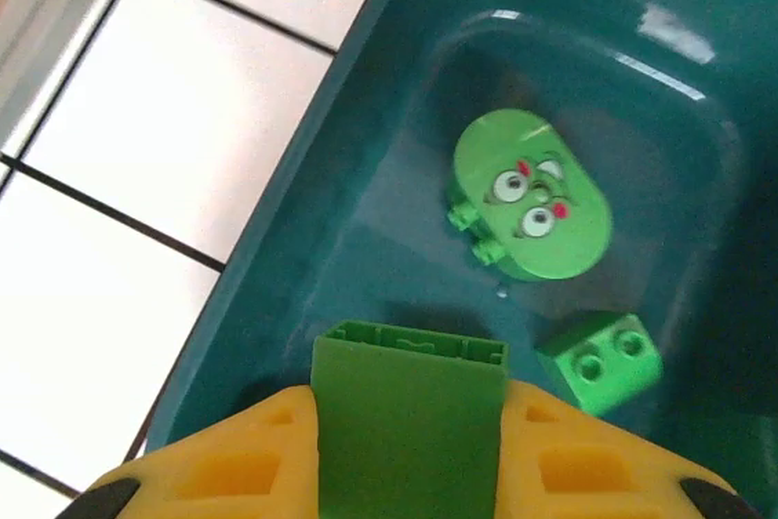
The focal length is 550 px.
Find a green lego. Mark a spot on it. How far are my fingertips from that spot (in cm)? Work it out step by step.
Where the fingertips would meet: pixel (400, 420), depth: about 9.4 cm
Green lego: pixel (537, 217), depth: about 18.5 cm
Forward = object depth - fingertip depth = 18.5 - 9.4 = 9.1 cm
Right of the fingertips: about 4.8 cm
Down from the fingertips: about -3.6 cm
Total distance = sqrt(forward^2 + right^2 + down^2) = sqrt(9.1^2 + 4.8^2 + (-3.6)^2) = 10.9 cm
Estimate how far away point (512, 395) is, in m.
0.087
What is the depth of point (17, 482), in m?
0.204
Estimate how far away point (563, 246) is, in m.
0.184
